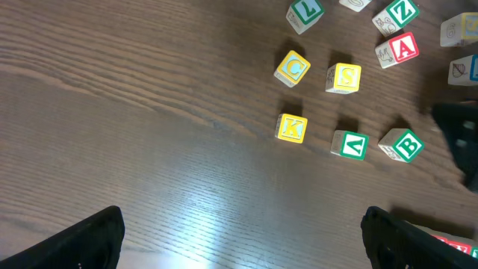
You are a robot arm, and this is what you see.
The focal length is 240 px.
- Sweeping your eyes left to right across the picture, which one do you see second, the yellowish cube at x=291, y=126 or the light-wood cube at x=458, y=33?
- The light-wood cube.
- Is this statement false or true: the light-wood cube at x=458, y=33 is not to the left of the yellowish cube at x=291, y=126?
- True.
